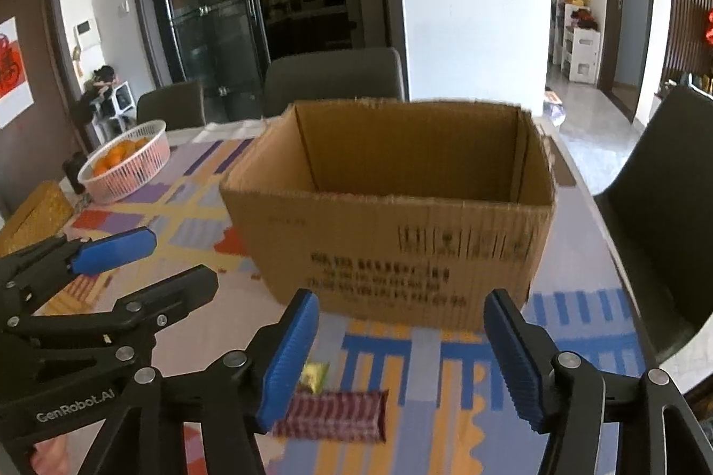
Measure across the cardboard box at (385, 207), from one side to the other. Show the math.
Physical span ~ 20.0 cm
Edges: (375, 319), (396, 101)
Span in the image = sqrt((396 - 375)**2 + (319 - 101)**2) = 219 px
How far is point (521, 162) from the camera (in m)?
0.285
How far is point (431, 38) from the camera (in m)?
1.211
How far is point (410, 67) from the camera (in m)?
1.302
